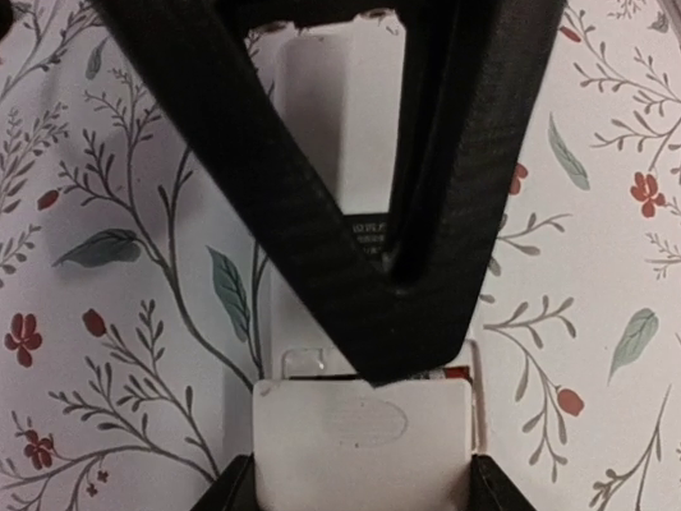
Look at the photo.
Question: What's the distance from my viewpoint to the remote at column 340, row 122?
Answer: 13.4 centimetres

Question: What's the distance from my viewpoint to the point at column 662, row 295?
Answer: 12.6 centimetres

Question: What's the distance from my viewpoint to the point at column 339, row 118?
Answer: 13.5 centimetres

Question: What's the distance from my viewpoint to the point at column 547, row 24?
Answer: 4.2 centimetres

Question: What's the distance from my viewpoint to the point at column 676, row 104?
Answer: 15.2 centimetres

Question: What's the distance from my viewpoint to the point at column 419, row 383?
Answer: 9.1 centimetres

